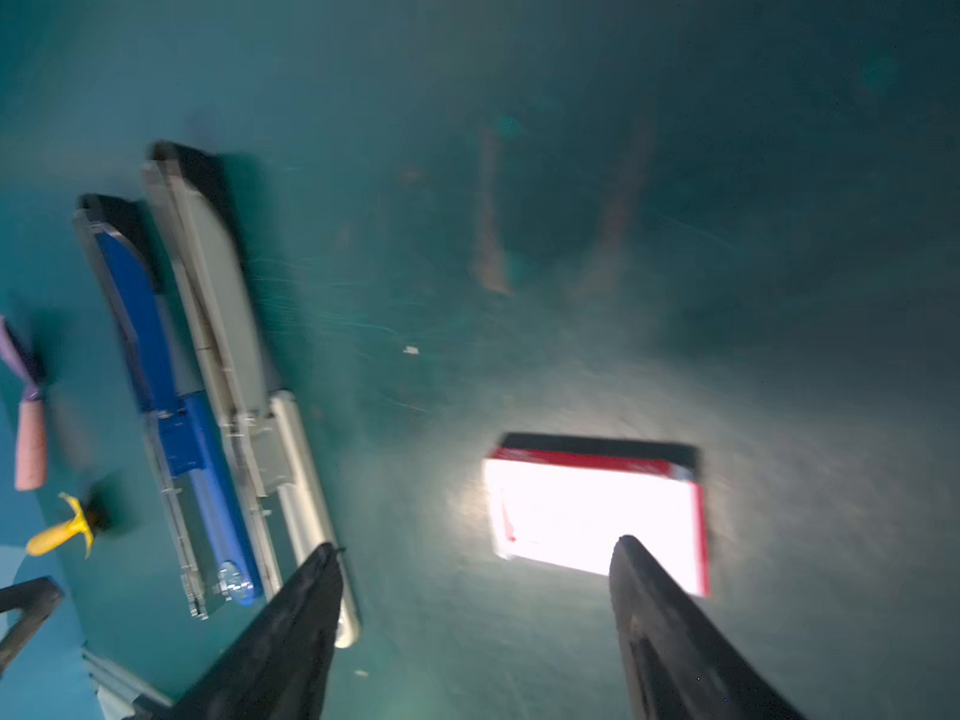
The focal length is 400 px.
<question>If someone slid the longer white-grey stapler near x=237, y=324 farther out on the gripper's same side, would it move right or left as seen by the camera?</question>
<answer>left</answer>
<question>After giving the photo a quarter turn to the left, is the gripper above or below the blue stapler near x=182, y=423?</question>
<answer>above</answer>
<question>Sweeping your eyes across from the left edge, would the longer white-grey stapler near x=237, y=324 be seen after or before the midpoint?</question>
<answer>before</answer>
